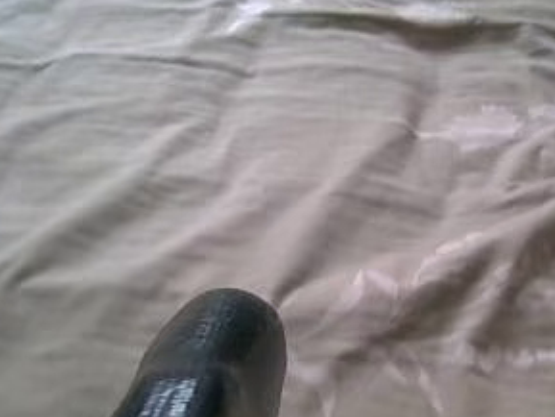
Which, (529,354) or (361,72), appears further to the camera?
(361,72)

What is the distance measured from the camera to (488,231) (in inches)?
18.07

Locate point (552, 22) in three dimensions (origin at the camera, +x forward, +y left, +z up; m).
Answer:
(0.650, -0.235, 0.160)

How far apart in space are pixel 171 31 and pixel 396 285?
312mm

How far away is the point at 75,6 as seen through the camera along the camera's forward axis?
665 millimetres

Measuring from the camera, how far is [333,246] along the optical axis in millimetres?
460

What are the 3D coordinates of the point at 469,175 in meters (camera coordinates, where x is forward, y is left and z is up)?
(0.517, -0.131, 0.023)

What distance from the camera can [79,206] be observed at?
0.490m

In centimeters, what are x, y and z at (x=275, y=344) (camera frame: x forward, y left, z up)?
(10.1, 0.0, -1.8)

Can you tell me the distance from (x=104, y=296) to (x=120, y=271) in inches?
0.79

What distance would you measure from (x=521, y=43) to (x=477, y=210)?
8.33 inches

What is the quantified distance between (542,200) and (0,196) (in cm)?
33.5

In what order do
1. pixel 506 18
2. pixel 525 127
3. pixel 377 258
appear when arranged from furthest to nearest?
pixel 506 18, pixel 525 127, pixel 377 258

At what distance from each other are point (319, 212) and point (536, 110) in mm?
202

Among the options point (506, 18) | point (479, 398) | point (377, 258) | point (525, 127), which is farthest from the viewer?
point (506, 18)

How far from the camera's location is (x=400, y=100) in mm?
580

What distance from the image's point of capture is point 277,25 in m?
0.649

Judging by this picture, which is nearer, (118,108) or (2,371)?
(2,371)

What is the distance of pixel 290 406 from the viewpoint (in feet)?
1.249

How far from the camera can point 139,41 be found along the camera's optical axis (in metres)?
0.630

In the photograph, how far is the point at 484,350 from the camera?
402 mm

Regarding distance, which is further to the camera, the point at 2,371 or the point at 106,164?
the point at 106,164

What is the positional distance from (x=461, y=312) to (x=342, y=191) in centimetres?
12.4
